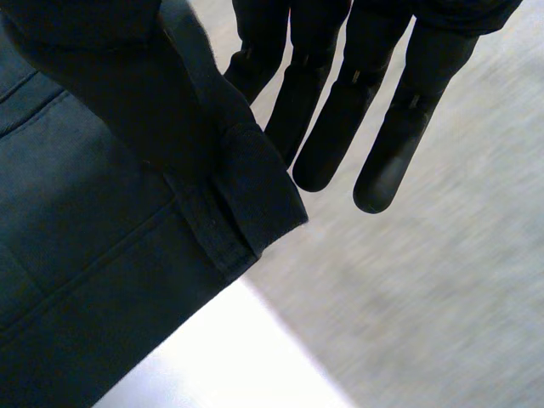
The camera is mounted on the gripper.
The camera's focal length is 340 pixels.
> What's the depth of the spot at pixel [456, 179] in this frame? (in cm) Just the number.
52.3
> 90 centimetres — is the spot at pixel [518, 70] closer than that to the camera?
yes
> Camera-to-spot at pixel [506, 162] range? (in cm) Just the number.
49.8
